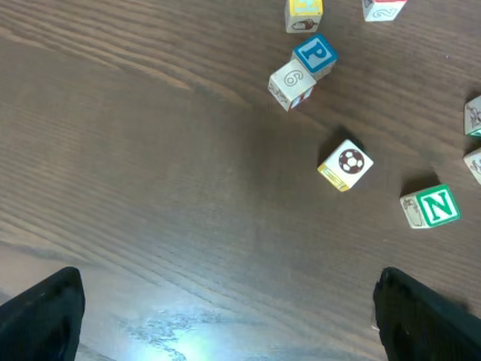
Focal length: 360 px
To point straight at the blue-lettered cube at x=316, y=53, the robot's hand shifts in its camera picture up.
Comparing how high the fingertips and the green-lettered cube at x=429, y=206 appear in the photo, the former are lower.
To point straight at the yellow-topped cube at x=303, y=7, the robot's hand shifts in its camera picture up.
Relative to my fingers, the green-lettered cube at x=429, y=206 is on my right.
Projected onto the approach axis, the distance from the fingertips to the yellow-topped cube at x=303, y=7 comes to 29.3 centimeters.
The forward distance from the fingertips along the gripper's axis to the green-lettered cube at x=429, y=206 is 17.7 centimeters.
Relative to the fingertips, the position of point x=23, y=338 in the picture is lower.
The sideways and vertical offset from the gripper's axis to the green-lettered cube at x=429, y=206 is 16.7 centimeters to the right and 9.0 centimeters down.
